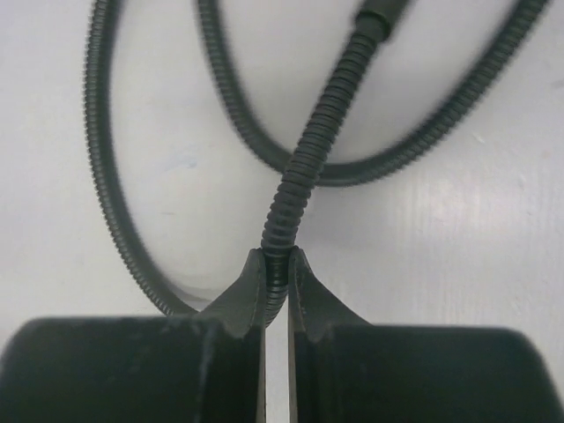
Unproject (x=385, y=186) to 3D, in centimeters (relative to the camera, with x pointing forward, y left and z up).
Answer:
(19.5, -5.8, 1.7)

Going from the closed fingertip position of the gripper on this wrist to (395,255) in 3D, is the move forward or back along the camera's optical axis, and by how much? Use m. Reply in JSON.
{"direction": "forward", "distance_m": 0.049}

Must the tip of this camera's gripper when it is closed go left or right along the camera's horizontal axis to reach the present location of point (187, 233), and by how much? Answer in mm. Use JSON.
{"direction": "left", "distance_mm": 63}

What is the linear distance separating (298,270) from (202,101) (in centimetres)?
14.7

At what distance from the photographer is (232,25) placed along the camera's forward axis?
204 millimetres

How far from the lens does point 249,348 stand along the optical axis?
5.3 centimetres

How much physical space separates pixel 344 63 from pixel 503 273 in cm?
14.1

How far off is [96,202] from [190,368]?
0.810 feet

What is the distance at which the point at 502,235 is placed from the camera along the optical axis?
0.602 ft

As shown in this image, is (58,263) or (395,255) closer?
(395,255)

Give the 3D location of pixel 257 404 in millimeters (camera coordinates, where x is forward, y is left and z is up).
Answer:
(73, 5, -40)

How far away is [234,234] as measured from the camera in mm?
222

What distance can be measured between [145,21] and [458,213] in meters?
0.223

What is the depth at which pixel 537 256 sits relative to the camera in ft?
0.593

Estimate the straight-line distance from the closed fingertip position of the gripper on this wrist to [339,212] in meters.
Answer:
0.067

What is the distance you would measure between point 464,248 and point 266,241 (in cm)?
11.8

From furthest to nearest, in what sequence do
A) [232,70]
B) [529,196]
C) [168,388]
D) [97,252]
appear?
[97,252], [232,70], [529,196], [168,388]

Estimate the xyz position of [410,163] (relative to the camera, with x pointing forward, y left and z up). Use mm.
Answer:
(190, -70, 29)

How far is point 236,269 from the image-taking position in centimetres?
22.5

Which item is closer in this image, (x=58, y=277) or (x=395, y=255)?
(x=395, y=255)

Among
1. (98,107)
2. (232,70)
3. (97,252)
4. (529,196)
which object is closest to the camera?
(529,196)

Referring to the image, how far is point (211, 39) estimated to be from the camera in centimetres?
20.0

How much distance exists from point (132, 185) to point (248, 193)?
0.084 meters

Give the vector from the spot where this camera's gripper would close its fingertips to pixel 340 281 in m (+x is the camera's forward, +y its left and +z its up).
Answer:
(0.059, -0.036, -0.022)

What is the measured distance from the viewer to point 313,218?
20.8 centimetres

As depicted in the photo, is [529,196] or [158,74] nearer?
[529,196]

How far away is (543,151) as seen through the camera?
0.571ft
